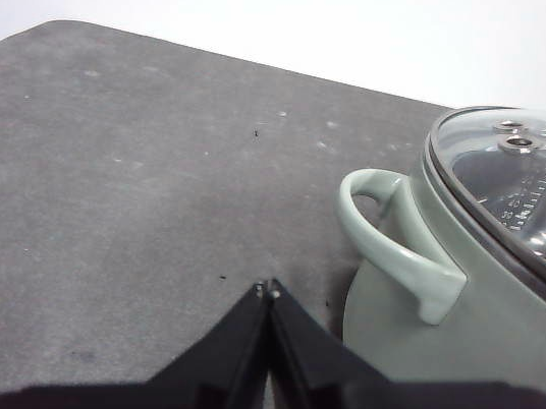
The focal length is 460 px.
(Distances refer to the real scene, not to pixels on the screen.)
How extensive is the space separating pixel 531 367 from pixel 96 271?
243 millimetres

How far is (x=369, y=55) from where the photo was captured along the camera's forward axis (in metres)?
0.751

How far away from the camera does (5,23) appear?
0.724 meters

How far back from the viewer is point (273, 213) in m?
0.394

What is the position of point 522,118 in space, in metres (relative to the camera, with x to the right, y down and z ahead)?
(0.149, -0.052, 0.281)

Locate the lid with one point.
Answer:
[514, 175]

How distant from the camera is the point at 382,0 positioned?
70.5 cm

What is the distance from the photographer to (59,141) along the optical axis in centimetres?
41.1

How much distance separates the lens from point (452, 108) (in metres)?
0.789

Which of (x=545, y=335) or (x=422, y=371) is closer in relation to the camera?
(x=545, y=335)

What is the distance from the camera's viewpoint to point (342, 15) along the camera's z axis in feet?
2.355

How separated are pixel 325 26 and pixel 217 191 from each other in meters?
0.443

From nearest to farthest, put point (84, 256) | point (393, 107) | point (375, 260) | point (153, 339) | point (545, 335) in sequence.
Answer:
point (545, 335) → point (375, 260) → point (153, 339) → point (84, 256) → point (393, 107)

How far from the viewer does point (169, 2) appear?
0.712m

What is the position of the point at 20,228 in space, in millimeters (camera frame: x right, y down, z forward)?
(-170, 16, 311)

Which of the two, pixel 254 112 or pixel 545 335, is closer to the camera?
pixel 545 335

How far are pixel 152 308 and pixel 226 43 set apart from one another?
1.856 ft

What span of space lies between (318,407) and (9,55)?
0.613 metres
